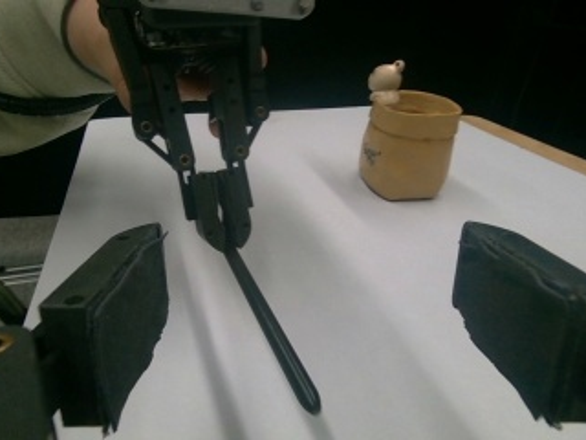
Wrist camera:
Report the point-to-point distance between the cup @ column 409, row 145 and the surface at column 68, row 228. 26.5 cm
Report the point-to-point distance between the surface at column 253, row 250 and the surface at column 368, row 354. 10.7 cm
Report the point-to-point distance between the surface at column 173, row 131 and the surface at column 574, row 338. 16.4 cm
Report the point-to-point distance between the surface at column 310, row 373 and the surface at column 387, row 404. 3.7 cm
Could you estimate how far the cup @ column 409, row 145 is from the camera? 31.9 cm
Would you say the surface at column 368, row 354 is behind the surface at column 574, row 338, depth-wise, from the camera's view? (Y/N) Y
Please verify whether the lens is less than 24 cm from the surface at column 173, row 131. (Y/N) Y
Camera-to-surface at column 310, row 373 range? 19.0 cm
